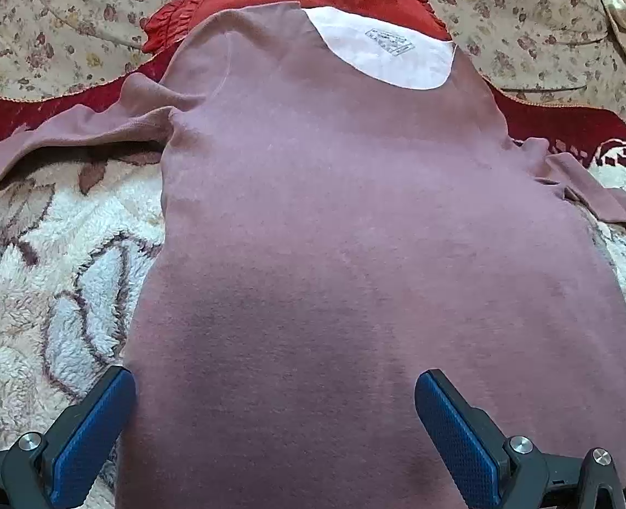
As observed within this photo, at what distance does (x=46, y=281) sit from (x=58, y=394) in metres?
0.062

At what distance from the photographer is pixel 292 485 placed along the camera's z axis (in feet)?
0.334

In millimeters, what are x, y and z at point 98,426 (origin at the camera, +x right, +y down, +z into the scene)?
(-60, 48, 72)

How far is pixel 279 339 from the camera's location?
133 mm

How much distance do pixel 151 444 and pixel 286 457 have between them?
1.98 inches

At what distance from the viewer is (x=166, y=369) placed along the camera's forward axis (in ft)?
0.368

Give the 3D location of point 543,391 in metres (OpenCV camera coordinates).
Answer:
(0.132, 0.072, 0.145)

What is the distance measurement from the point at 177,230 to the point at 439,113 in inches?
11.08

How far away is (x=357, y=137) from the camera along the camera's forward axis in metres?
0.254

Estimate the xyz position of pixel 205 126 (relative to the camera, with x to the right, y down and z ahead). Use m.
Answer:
(-0.067, -0.084, 0.199)

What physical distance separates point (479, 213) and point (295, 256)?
15.1 centimetres

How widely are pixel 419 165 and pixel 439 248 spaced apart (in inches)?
3.55

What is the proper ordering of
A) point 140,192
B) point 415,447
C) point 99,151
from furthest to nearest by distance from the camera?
point 99,151, point 140,192, point 415,447

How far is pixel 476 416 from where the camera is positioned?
8.3cm

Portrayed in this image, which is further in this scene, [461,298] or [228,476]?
[461,298]

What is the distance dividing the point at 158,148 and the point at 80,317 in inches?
5.54

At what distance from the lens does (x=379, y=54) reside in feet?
0.954

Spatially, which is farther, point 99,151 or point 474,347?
point 99,151

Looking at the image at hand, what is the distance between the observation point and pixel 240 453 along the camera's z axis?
0.341 feet

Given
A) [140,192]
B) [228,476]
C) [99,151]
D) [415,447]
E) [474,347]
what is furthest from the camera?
[99,151]

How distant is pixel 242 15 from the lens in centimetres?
26.2

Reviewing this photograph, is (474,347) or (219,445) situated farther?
(474,347)

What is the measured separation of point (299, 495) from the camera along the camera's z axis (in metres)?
0.100
